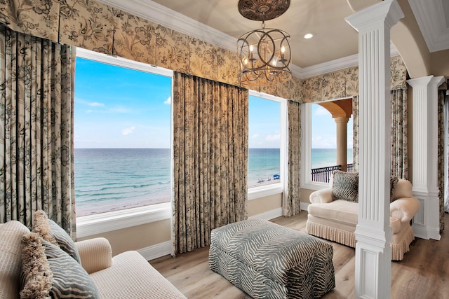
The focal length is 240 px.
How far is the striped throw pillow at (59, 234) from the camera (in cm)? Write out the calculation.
Edges: (33, 217), (80, 260)
Physical size ≈ 36.2 cm
Size in pixels = sqrt((80 - 33)^2 + (260 - 217)^2) = 64 px
Depth = focal length * physical size / size in pixels = 240 * 36.2 / 64 = 135.8 cm
